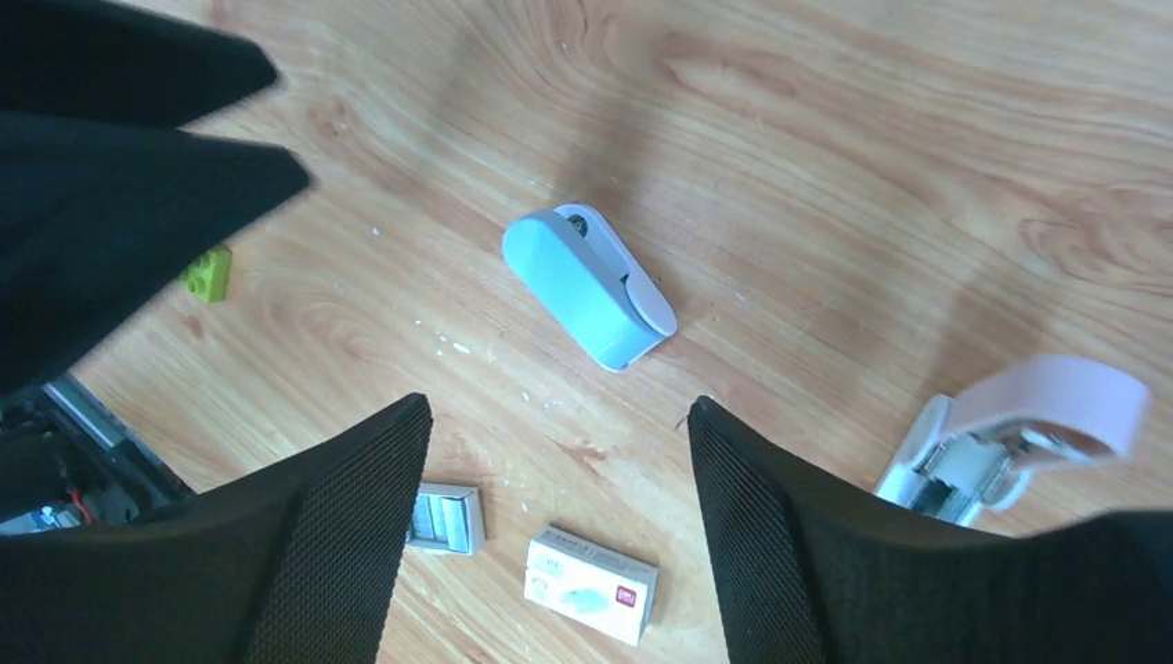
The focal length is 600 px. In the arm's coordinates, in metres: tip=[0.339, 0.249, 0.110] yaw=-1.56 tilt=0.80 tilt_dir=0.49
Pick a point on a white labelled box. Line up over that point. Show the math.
White labelled box: pixel (591, 583)
Going straight down, the gripper lands at: (650, 352)
Gap right in the picture ~ -0.027 m
Gap up in the picture ~ -0.103 m
Picture right, in the arm's axes = (cos(yaw), sin(yaw)) = (cos(-1.56), sin(-1.56)) = (0.011, -1.000)
Picture up, in the arm's axes = (-sin(yaw), cos(yaw)) = (1.000, 0.011)
Move = gap right * picture right + gap up * picture up = -0.027 * (0.011, -1.000) + (-0.103) * (1.000, 0.011) = (-0.103, 0.026) m
Target = tip + move = (0.339, 0.249) + (-0.103, 0.026) = (0.236, 0.275) m
Length of the move = sqrt((-0.103)**2 + 0.026**2) = 0.106 m
Lined up to begin with (within 0.02 m)? 0.106 >= 0.02, so no
